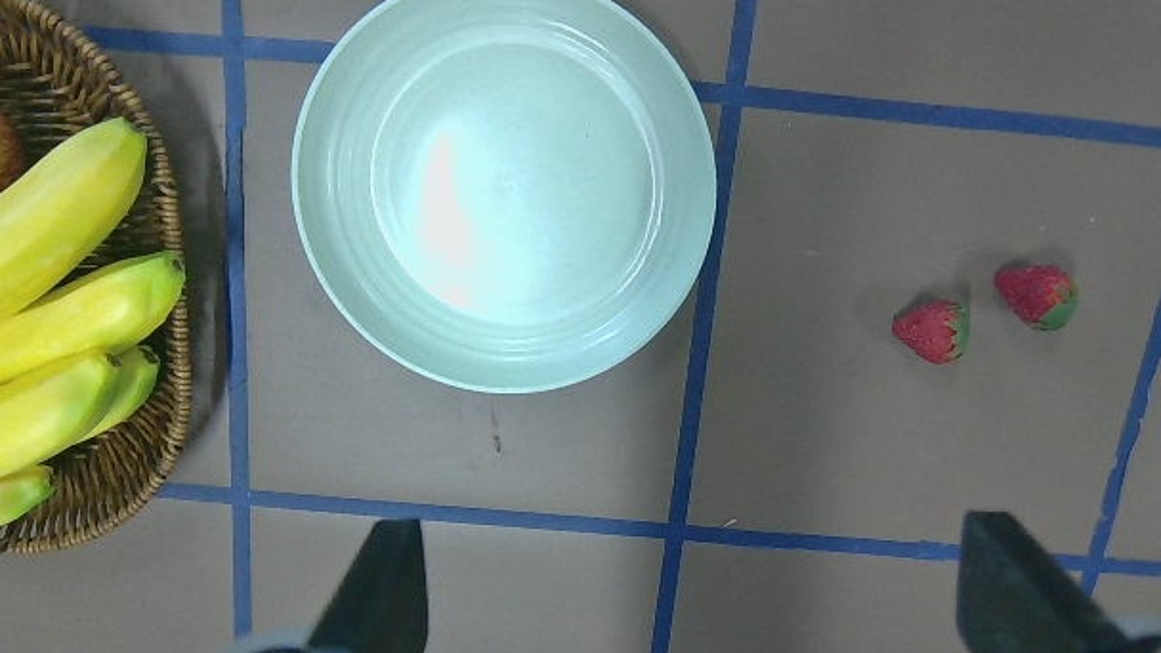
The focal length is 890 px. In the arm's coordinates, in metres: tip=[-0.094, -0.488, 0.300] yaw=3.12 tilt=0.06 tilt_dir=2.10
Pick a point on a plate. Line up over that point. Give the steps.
Plate: pixel (506, 178)
Going straight down, the gripper lands at: (643, 245)
Error right in the image: about -0.066 m
Error up in the image: about 0.034 m
Image right, in the arm's axes = (cos(yaw), sin(yaw)) = (cos(3.12), sin(3.12)) = (-1.000, 0.022)
Image up, in the arm's axes = (-sin(yaw), cos(yaw)) = (-0.022, -1.000)
Move = error right * image right + error up * image up = -0.066 * (-1.000, 0.022) + 0.034 * (-0.022, -1.000) = (0.065, -0.035) m
Goal = tip + move = (-0.094, -0.488) + (0.065, -0.035) = (-0.029, -0.523) m
Distance to move = sqrt(0.065^2 + (-0.035)^2) = 0.074 m
Already lined up (within 0.02 m)? 0.074 >= 0.02, so no
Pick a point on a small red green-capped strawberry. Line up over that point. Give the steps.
Small red green-capped strawberry: pixel (930, 329)
Going straight down, the gripper lands at: (643, 245)
Error right in the image: about 0.141 m
Error up in the image: about -0.043 m
Image right, in the arm's axes = (cos(yaw), sin(yaw)) = (cos(3.12), sin(3.12)) = (-1.000, 0.022)
Image up, in the arm's axes = (-sin(yaw), cos(yaw)) = (-0.022, -1.000)
Move = error right * image right + error up * image up = 0.141 * (-1.000, 0.022) + (-0.043) * (-0.022, -1.000) = (-0.140, 0.046) m
Goal = tip + move = (-0.094, -0.488) + (-0.140, 0.046) = (-0.234, -0.442) m
Distance to move = sqrt((-0.140)^2 + 0.046^2) = 0.147 m
Already lined up (within 0.02 m)? 0.147 >= 0.02, so no
